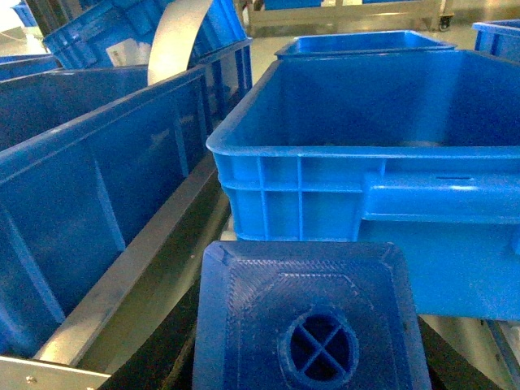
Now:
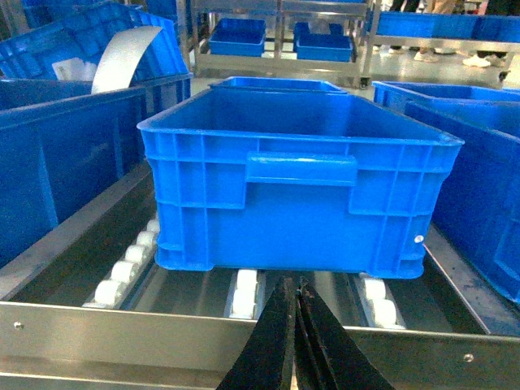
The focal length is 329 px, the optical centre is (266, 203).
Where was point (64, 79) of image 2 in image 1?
[119, 64]
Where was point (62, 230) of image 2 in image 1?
[129, 256]
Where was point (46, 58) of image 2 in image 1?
[100, 43]
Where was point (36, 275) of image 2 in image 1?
[106, 323]
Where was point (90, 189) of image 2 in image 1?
[155, 197]
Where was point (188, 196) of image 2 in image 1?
[279, 232]
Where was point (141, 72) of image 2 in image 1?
[199, 47]
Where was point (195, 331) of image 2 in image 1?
out of view
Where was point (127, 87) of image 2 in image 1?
[185, 70]
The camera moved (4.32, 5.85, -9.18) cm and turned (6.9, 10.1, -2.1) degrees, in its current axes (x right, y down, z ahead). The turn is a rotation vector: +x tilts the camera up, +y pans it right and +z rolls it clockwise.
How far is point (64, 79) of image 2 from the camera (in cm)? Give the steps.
Match in image 1: (119, 64)
Lens distortion: small
With the camera's turn undone = (119, 64) rotated by (-6.9, -10.1, 2.1) degrees = (57, 91)
Disparity in y = 91 - 79 = 12 px
Pixels from centre = 91 - 203 = -112 px
Depth = (focal length * move down - pixels from centre * move ahead) / disparity = (329 * 5.85 - (-112) * (-9.18)) / 12 = (1924.65 - 1028.16) / 12 = 896.49 / 12 = 74.7 cm
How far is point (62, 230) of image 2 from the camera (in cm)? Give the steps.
Match in image 1: (129, 256)
Lens distortion: small
With the camera's turn undone = (129, 256) rotated by (-6.9, -10.1, 2.1) degrees = (46, 298)
Disparity in y = 298 - 230 = 68 px
Pixels from centre = 298 - 203 = 95 px
Depth = (focal length * move down - pixels from centre * move ahead) / disparity = (329 * 5.85 - 95 * (-9.18)) / 68 = (1924.65 - (-872.1)) / 68 = 2796.75 / 68 = 41.1 cm
